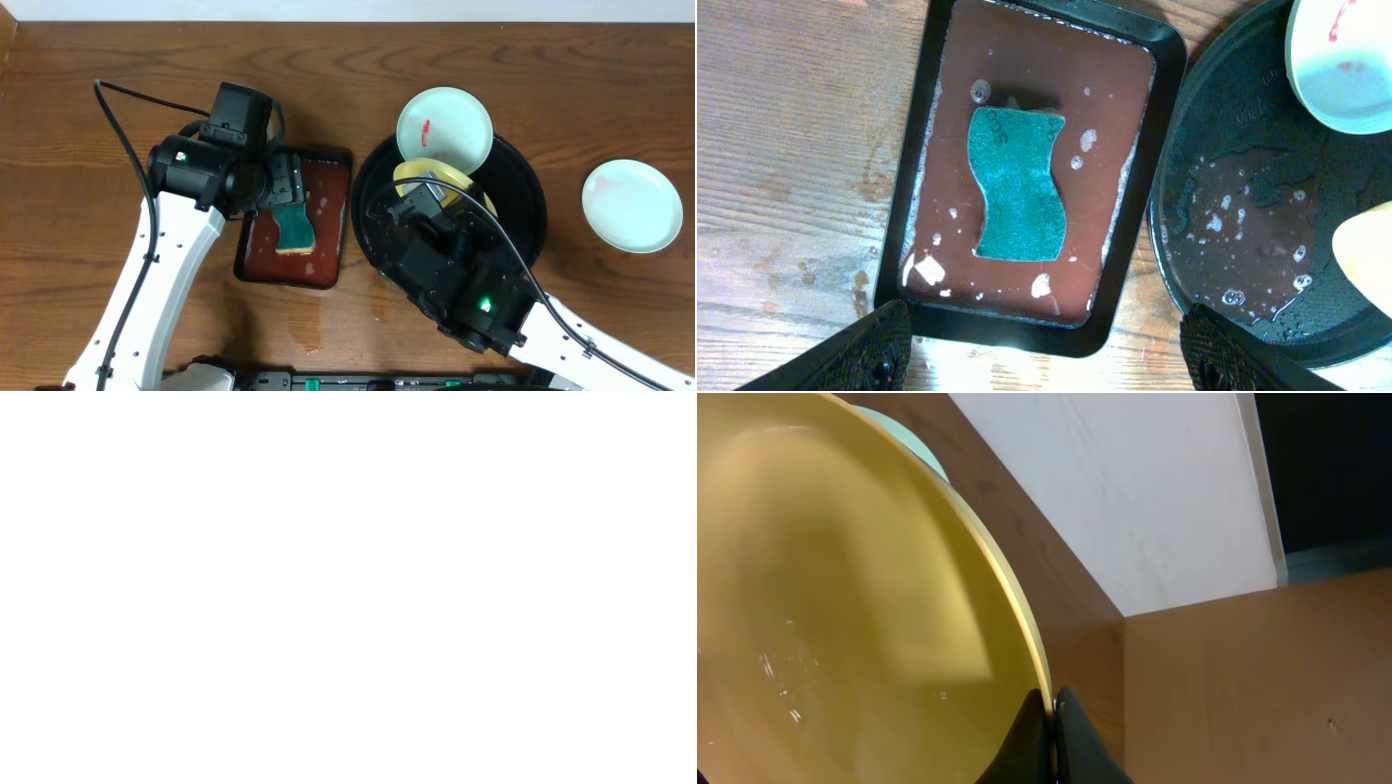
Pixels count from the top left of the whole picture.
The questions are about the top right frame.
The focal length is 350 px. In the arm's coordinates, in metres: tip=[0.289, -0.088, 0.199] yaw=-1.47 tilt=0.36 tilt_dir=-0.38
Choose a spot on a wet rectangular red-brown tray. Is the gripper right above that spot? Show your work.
Wet rectangular red-brown tray: pixel (914, 207)
Going straight down, the gripper lands at: (1005, 206)
Gap right in the picture ≈ -0.073 m
Gap up in the picture ≈ -0.004 m
Picture right, in the arm's axes = (cos(yaw), sin(yaw)) = (cos(-1.47), sin(-1.47)) = (0.101, -0.995)
Picture up, in the arm's axes = (-sin(yaw), cos(yaw)) = (0.995, 0.101)
Move = gap right × picture right + gap up × picture up = -0.073 × (0.101, -0.995) + (-0.004) × (0.995, 0.101) = (-0.011, 0.072) m
New position = tip + move = (0.289, -0.088) + (-0.011, 0.072) = (0.278, -0.016) m
Length of the move = √((-0.011)² + 0.072²) = 0.073 m
Lined up (within 0.02 m)? 0.073 ≥ 0.02, so no
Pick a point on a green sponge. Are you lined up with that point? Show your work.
Green sponge: pixel (1015, 186)
Going straight down, the gripper lands at: (1005, 206)
Gap right in the picture ≈ 0.008 m
Gap up in the picture ≈ 0.015 m
Picture right, in the arm's axes = (cos(yaw), sin(yaw)) = (cos(-1.47), sin(-1.47)) = (0.101, -0.995)
Picture up, in the arm's axes = (-sin(yaw), cos(yaw)) = (0.995, 0.101)
Move = gap right × picture right + gap up × picture up = 0.008 × (0.101, -0.995) + 0.015 × (0.995, 0.101) = (0.016, -0.006) m
New position = tip + move = (0.289, -0.088) + (0.016, -0.006) = (0.305, -0.094) m
Length of the move = √(0.016² + (-0.006)²) = 0.017 m
Lined up (within 0.02 m)? 0.017 < 0.02, so yes
